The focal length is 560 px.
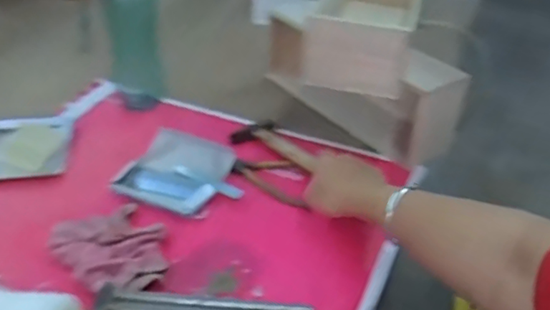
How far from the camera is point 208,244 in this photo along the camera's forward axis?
662 millimetres

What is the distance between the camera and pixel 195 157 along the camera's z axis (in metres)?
0.765

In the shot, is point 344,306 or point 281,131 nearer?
point 344,306

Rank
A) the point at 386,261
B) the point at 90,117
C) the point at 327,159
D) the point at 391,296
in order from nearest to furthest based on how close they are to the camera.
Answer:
1. the point at 386,261
2. the point at 327,159
3. the point at 90,117
4. the point at 391,296

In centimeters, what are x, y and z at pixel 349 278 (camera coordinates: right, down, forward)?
(8.1, 13.4, 61.4)

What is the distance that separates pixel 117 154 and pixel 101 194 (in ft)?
0.267

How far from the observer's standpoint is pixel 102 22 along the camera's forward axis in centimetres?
82.6

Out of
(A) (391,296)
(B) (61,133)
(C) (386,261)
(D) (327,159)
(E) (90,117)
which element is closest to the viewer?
(C) (386,261)

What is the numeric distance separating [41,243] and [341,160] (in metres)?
0.364

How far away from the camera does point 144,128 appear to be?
0.871 metres

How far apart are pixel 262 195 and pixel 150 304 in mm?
232

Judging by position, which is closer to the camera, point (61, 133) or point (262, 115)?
point (61, 133)

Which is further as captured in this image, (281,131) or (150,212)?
(281,131)

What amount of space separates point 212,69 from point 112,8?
24.1 centimetres

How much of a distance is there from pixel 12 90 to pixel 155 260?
0.480m

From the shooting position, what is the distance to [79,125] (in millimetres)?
868

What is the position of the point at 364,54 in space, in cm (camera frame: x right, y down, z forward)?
(10.7, -12.0, 67.0)

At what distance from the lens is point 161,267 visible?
61.4 centimetres

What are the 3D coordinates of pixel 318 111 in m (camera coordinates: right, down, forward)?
(0.071, -0.071, 0.921)

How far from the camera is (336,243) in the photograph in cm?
65.2

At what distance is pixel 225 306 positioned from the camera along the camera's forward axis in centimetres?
54.7

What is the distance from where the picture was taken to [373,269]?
0.578 metres

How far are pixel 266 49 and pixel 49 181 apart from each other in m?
0.427
